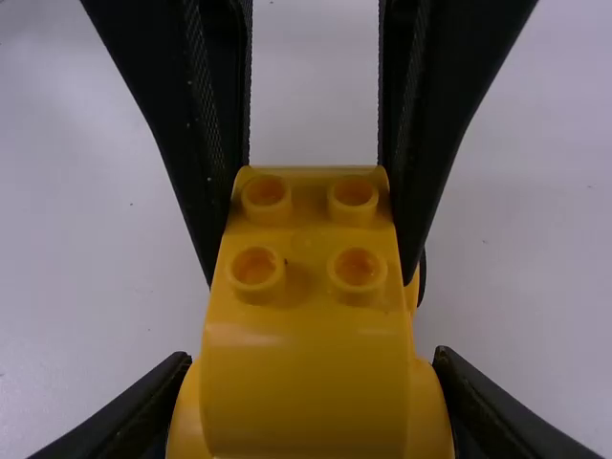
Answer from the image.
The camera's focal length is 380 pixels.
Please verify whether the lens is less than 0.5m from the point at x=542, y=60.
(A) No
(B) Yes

(B)

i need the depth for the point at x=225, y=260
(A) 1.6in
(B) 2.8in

(B)

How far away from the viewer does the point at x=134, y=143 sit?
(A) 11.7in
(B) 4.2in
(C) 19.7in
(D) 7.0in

(D)

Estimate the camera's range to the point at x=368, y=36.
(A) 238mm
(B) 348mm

(A)

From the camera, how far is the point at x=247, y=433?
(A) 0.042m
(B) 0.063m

(B)

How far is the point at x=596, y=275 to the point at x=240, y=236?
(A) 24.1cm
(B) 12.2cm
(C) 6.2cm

(B)

